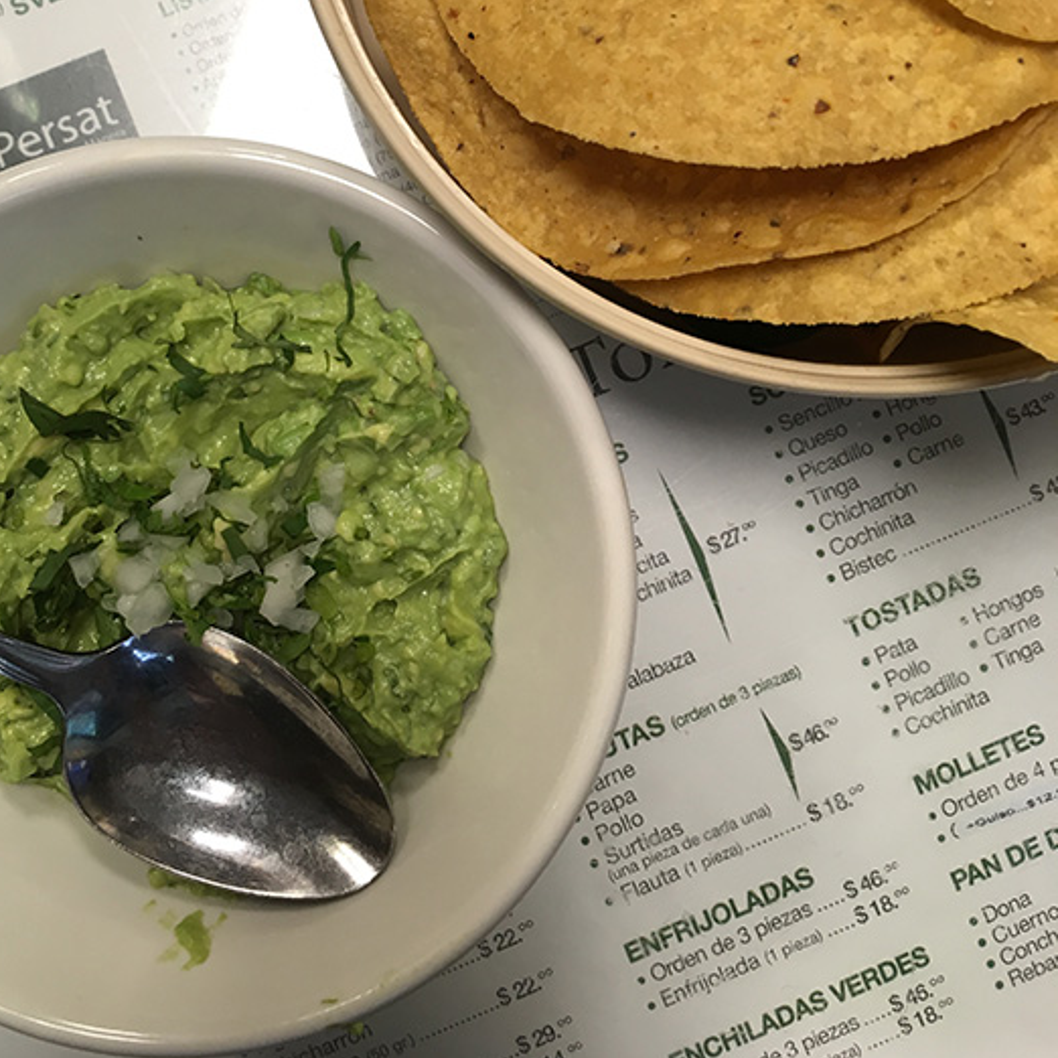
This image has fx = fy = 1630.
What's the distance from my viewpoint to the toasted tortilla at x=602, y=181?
30.4 cm
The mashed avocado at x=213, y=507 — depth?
30.2 cm
